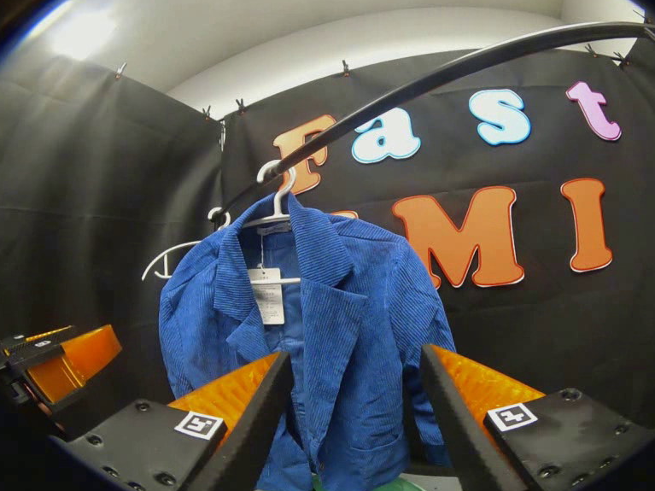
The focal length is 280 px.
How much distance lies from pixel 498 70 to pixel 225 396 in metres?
1.198

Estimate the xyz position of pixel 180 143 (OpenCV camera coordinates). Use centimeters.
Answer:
(-65.4, -49.6, 99.8)

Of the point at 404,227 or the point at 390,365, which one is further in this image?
the point at 404,227

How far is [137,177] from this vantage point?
0.830 metres

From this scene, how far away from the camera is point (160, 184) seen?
0.909m

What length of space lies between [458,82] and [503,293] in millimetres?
839

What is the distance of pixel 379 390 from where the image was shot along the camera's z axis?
1.071 feet

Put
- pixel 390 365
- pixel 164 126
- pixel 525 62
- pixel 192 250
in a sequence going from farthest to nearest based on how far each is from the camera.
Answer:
1. pixel 164 126
2. pixel 525 62
3. pixel 192 250
4. pixel 390 365

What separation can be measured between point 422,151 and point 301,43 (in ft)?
5.517

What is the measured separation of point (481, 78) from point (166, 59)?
221.5 centimetres

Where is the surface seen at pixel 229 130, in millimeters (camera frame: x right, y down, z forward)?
(-501, -641, 1191)

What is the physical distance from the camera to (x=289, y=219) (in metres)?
0.399

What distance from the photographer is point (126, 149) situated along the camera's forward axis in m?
0.790

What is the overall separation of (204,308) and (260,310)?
8.6 cm

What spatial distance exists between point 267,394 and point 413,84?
0.880 feet

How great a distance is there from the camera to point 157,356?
770mm

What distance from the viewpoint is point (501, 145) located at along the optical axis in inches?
26.61

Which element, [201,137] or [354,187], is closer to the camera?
[354,187]

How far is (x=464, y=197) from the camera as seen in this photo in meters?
0.723

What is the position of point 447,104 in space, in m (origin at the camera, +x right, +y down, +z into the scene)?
(0.405, -0.549, 0.757)

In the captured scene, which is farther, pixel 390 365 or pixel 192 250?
pixel 192 250

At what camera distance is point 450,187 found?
0.744 metres

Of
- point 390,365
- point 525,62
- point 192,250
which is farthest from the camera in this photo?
point 525,62
